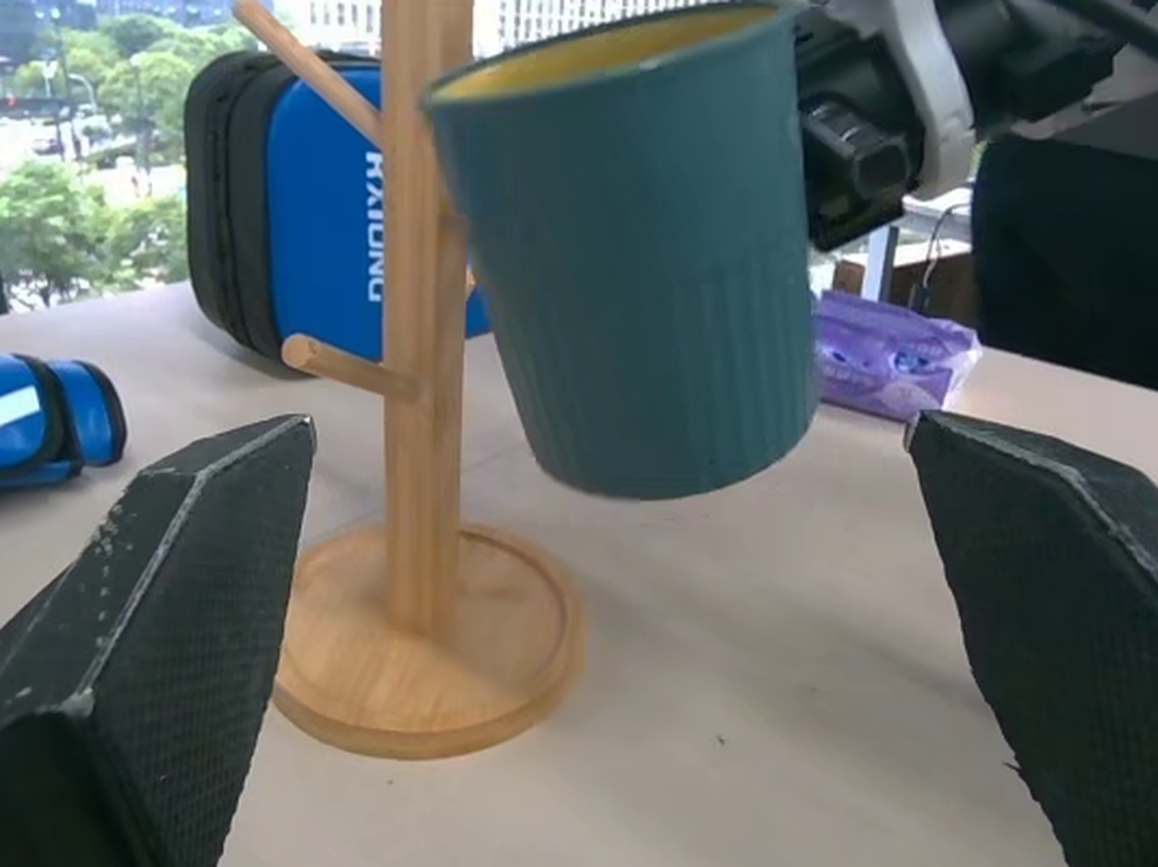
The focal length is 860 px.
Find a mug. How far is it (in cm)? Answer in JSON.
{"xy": [619, 159], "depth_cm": 16.7}
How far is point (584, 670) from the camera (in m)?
0.303
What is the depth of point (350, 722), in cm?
26.6
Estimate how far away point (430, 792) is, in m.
0.251
